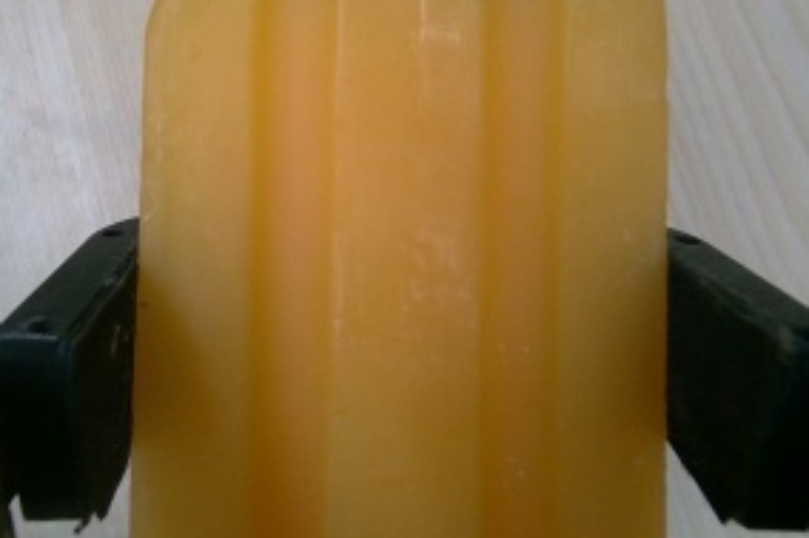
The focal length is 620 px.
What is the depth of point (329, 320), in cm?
7.6
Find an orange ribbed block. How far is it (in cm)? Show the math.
Location: (405, 280)
Edges: (143, 247), (662, 247)
Span in the image = 662 - 143 = 519 px
Actual span ≈ 6.7 cm
Depth = focal length · actual span / span in the image = 620 · 6.7 / 519 = 8.0 cm
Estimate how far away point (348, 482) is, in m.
0.075
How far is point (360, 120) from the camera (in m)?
0.077
